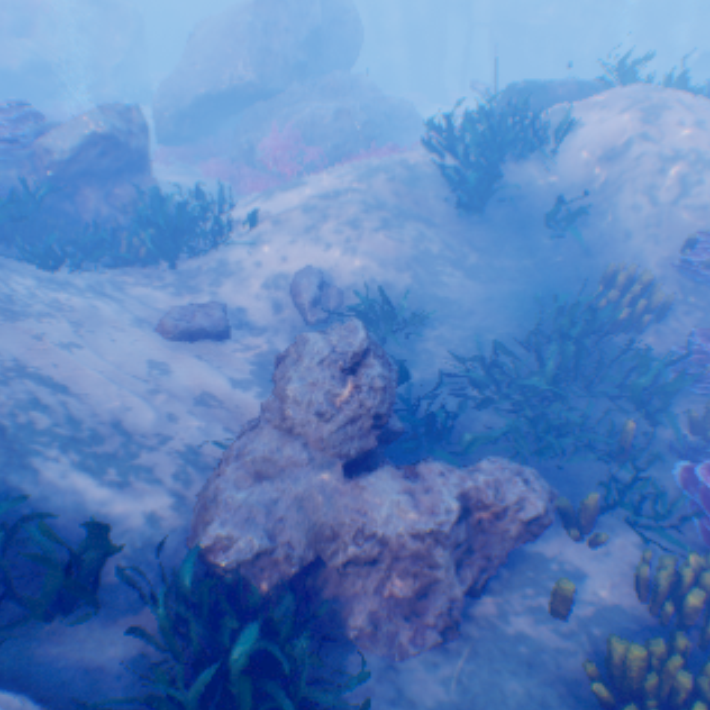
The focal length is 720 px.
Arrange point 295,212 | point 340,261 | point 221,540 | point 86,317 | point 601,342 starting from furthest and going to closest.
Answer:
point 295,212 → point 340,261 → point 601,342 → point 86,317 → point 221,540

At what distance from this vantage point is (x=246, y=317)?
11858mm

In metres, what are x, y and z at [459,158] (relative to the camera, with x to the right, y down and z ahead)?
(2.07, -3.95, 14.60)

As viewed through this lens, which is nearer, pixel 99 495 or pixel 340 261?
pixel 99 495

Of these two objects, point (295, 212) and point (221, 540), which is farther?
point (295, 212)

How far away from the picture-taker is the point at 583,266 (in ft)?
42.3

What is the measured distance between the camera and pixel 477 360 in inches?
437

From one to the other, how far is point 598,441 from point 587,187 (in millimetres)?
5830

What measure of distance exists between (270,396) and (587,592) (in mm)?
3750

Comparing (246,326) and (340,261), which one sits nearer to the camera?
(246,326)

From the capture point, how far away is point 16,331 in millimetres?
8874

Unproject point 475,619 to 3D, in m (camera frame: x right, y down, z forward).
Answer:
(1.13, 2.52, 6.93)

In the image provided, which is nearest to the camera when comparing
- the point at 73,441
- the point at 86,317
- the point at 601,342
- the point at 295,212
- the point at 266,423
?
the point at 266,423

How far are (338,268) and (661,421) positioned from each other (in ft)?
18.3

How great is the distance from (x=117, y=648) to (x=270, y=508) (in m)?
1.72

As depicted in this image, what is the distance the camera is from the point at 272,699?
5462mm

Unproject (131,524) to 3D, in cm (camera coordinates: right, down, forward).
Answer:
(-223, 169, 703)

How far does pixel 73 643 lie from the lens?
5.78m

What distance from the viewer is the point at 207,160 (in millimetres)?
22769

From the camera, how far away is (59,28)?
28.2m

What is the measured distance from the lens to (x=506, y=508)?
683 cm

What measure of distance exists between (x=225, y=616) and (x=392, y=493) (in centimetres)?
183

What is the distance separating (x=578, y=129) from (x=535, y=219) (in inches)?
86.9
